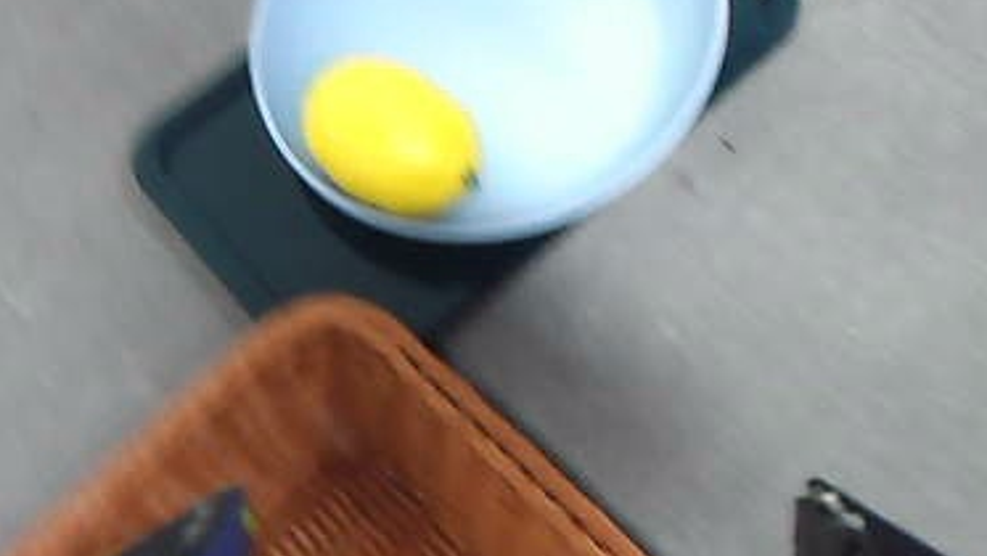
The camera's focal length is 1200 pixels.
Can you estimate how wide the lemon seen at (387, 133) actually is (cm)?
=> 7.5 cm or so.
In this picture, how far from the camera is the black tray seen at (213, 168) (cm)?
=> I'd estimate 52.8 cm.
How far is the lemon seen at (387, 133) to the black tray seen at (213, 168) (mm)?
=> I get 108 mm.
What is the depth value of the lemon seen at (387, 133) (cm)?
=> It's roughly 46.1 cm from the lens.
